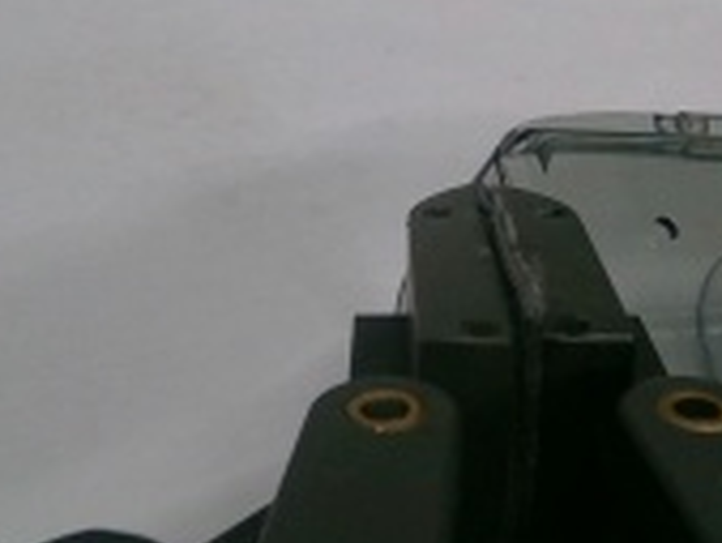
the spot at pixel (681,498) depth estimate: 6 cm
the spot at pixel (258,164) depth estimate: 16 cm
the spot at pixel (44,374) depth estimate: 13 cm
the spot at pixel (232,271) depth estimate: 15 cm
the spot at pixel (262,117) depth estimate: 16 cm
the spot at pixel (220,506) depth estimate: 13 cm
